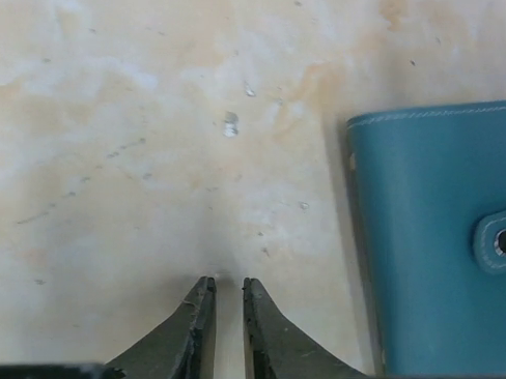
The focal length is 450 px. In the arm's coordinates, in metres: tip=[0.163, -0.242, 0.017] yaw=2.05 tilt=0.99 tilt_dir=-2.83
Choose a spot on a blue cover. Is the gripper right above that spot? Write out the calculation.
Blue cover: pixel (445, 167)
Going straight down, the gripper lands at: (224, 289)
Gap right in the picture ≈ 0.076 m
Gap up in the picture ≈ 0.044 m
Picture right, in the arm's axes = (cos(yaw), sin(yaw)) = (cos(2.05), sin(2.05)) = (-0.461, 0.887)
Picture up, in the arm's axes = (-sin(yaw), cos(yaw)) = (-0.887, -0.461)
Move = gap right × picture right + gap up × picture up = 0.076 × (-0.461, 0.887) + 0.044 × (-0.887, -0.461) = (-0.074, 0.047) m
Goal = tip + move = (0.163, -0.242) + (-0.074, 0.047) = (0.089, -0.195) m
Length of the move = √((-0.074)² + 0.047²) = 0.088 m
Lined up (within 0.02 m)? 0.088 ≥ 0.02, so no
